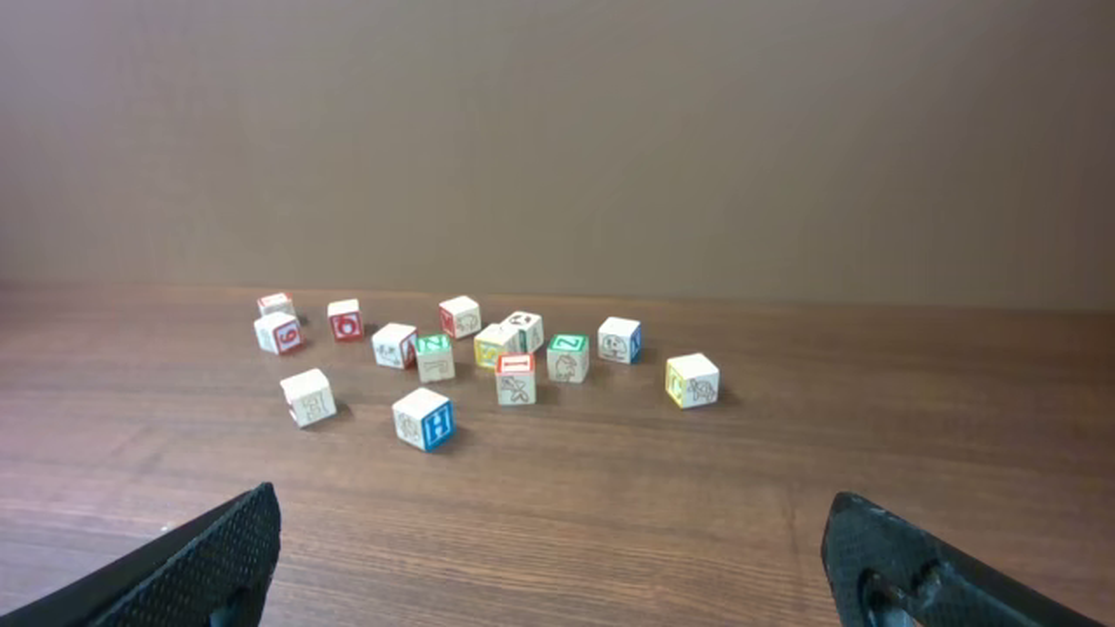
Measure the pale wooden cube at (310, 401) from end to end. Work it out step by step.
Real span ≈ 3.9 cm
Edges: (301, 374), (317, 421)
Span in pixels = √((317 - 301)² + (421 - 374)²) = 50 px
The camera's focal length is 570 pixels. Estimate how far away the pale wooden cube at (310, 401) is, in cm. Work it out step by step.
Depth = focal length × real span / span in pixels = 570 × 3.9 / 50 = 44.5 cm
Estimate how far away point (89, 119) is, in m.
0.66
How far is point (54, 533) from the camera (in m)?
0.35
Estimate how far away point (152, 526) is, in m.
0.35
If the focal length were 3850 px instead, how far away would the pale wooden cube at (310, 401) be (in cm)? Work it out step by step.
Depth = focal length × real span / span in pixels = 3850 × 3.9 / 50 = 300.3 cm
